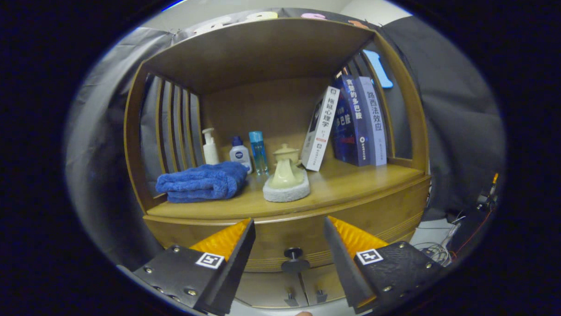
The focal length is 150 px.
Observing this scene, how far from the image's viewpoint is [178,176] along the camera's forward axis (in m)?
0.242

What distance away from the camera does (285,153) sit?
1.353 feet

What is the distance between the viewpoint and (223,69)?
34.7cm

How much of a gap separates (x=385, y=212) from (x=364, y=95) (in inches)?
11.39

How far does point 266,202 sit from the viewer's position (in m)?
0.215

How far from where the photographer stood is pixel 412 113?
188 millimetres

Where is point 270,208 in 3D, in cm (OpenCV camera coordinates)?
(-1.4, 7.6, 18.9)

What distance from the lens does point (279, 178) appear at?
0.703 ft

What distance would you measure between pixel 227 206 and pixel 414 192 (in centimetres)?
30.9

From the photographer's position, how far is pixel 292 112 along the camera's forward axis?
51.1cm

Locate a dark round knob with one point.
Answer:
(293,259)

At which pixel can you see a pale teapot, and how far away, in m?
(286, 173), 0.219 m

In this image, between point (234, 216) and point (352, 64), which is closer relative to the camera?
point (234, 216)

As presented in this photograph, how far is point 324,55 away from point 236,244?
0.500 metres

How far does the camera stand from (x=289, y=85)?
0.497 meters

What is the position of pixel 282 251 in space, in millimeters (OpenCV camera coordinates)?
(1, 147, 170)

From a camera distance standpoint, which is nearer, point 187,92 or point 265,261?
point 265,261

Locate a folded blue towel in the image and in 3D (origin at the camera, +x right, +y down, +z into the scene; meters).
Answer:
[202, 181], at (-0.134, 0.045, 0.229)

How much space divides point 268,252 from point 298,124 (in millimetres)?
457

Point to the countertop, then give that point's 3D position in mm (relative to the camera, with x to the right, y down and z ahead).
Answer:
(349, 184), at (112, 49, 224)

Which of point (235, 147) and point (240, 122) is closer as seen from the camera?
point (235, 147)
